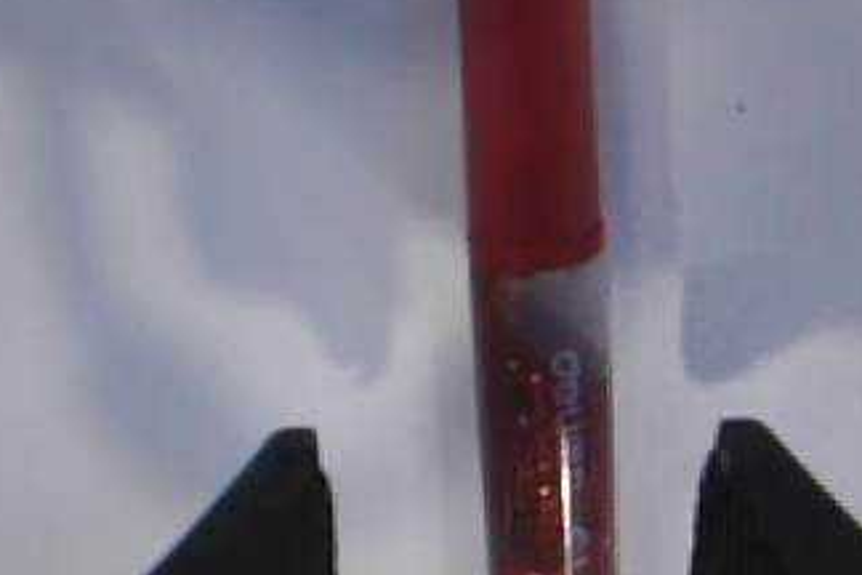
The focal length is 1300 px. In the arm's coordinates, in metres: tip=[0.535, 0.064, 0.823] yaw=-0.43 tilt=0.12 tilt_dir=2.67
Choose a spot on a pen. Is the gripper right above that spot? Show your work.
Pen: at (538, 400)
Going straight down, the gripper lands at: (519, 383)
Error right in the picture: about 0.002 m
Error up in the picture: about -0.001 m
Picture right, in the arm's axes = (cos(yaw), sin(yaw)) = (cos(-0.43), sin(-0.43)) = (0.909, -0.417)
Picture up, in the arm's axes = (-sin(yaw), cos(yaw)) = (0.417, 0.909)
Move = error right * picture right + error up * picture up = 0.002 * (0.909, -0.417) + (-0.001) * (0.417, 0.909) = (0.001, -0.002) m
New position = tip + move = (0.535, 0.064) + (0.001, -0.002) = (0.536, 0.062) m
Distance to move = sqrt(0.001^2 + (-0.002)^2) = 0.002 m
Lined up (within 0.02 m)? 0.002 < 0.02, so yes
